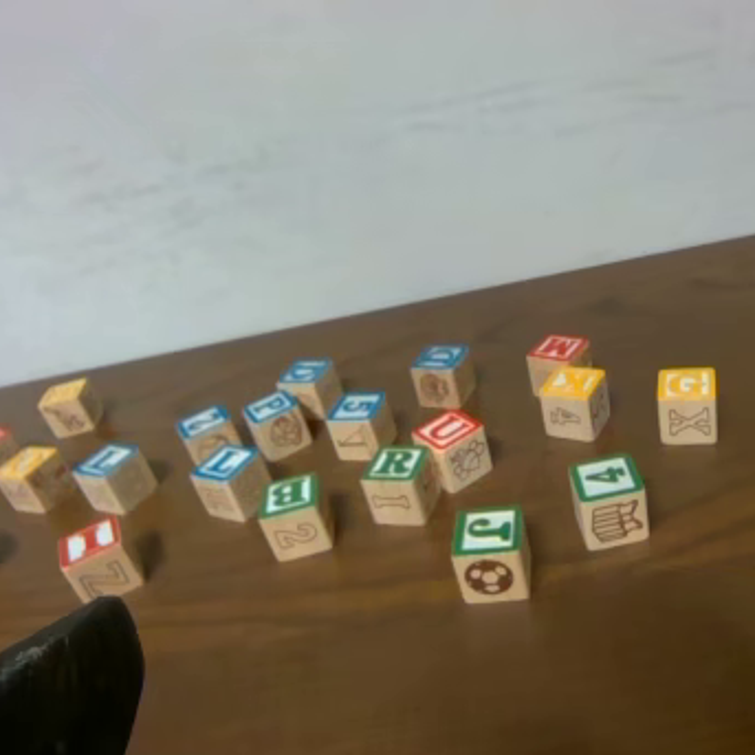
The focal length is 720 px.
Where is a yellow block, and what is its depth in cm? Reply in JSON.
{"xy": [571, 384], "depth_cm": 40.6}
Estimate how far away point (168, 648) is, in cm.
33.6
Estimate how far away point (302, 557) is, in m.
0.372
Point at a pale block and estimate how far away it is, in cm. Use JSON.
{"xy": [298, 520], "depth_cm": 35.9}
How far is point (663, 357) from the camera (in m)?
0.472
